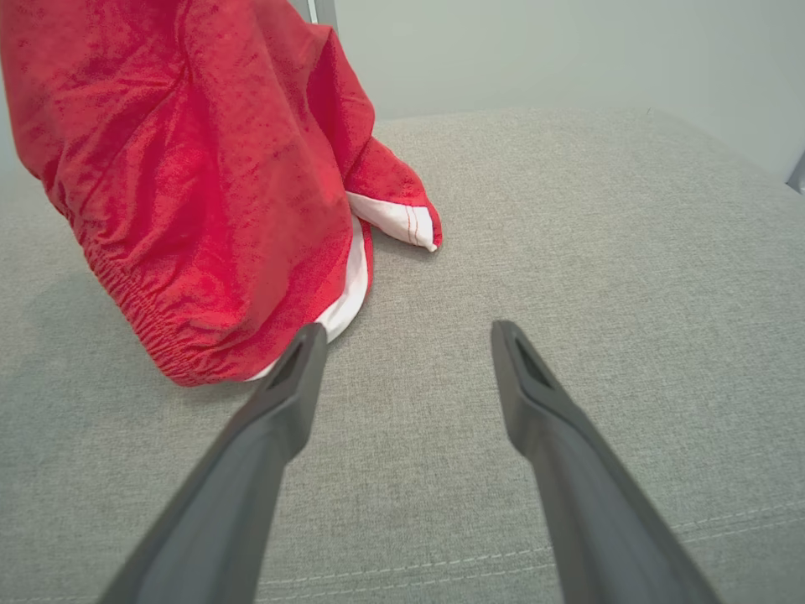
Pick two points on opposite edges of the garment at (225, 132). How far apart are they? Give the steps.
Physical size: about 16.8 cm
Edge pixels: (70, 223), (347, 62)
Apparent size = sqrt((347 - 70)^2 + (223 - 62)^2) = 320 px
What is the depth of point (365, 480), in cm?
20.6
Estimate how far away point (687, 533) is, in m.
0.187
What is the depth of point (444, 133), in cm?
45.0
